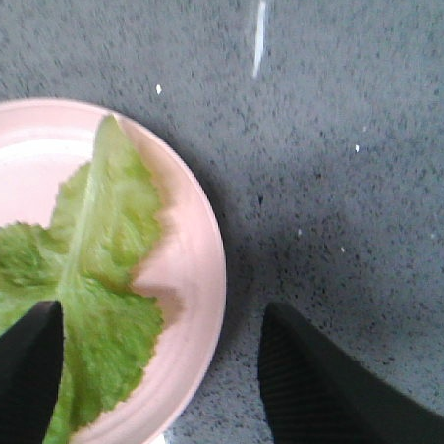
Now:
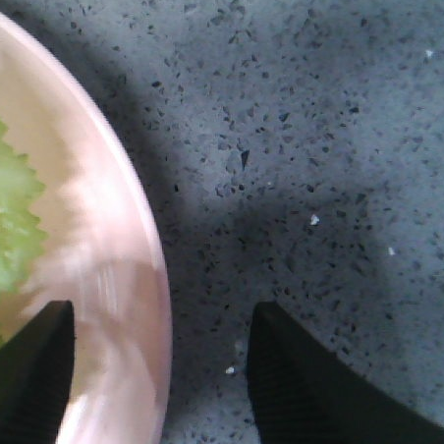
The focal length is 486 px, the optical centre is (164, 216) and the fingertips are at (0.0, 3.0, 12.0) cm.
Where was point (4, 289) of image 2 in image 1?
[141, 254]
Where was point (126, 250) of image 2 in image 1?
[199, 243]
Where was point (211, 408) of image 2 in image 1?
[245, 336]
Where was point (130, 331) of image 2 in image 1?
[201, 283]
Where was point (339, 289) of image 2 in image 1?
[314, 269]
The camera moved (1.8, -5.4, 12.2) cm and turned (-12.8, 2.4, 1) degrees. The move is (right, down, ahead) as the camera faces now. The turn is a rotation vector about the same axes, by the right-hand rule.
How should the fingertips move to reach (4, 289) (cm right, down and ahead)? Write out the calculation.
Same point in image 1: (141, 254)
Lens distortion: small
Without the rotation = (141, 254) rotated by (12.8, -2.4, -1) degrees = (120, 145)
Shift in y = 145 - 289 = -144 px
Pixels from centre = 145 - 216 = -71 px
Depth = (focal length · move down - pixels from centre · move ahead) / shift = (486 · (-5.4) - (-71) · 12.2) / (-144) = (-2624.4 - (-866.2)) / (-144) = -1758.2 / (-144) = 12.2 cm
Right of the camera = (x - centre x) · depth / focal length = (4 - 164) · 12.2 / 486 = -4.0 cm
Down from the camera = (y - centre y) · depth / focal length = (289 - 216) · 12.2 / 486 = 1.8 cm
Offset = (right, down, depth) - fingertips = (-4.0, 1.8, 12.2) - (0.0, 3.0, 12.0) = (-4.0, -1.2, 0.2) cm
Would closing now pinch that exact spot? maybe
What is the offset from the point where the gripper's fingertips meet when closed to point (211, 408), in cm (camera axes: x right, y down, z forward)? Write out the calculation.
Same point in image 1: (245, 336)
Lens distortion: small
Without the rotation = (245, 336) rotated by (12.8, -2.4, -1) degrees = (223, 223)
Shift in y = 223 - 408 = -185 px
Pixels from centre = 223 - 216 = 7 px
Depth = (focal length · move down - pixels from centre · move ahead) / shift = (486 · (-5.4) - 7 · 12.2) / (-185) = (-2624.4 - 85.4) / (-185) = -2709.8 / (-185) = 14.6 cm
Right of the camera = (x - centre x) · depth / focal length = (211 - 164) · 14.6 / 486 = 1.4 cm
Down from the camera = (y - centre y) · depth / focal length = (408 - 216) · 14.6 / 486 = 5.8 cm
Offset = (right, down, depth) - fingertips = (1.4, 5.8, 14.6) - (0.0, 3.0, 12.0) = (1.4, 2.8, 2.6) cm
Would closing now pinch that exact spot? no
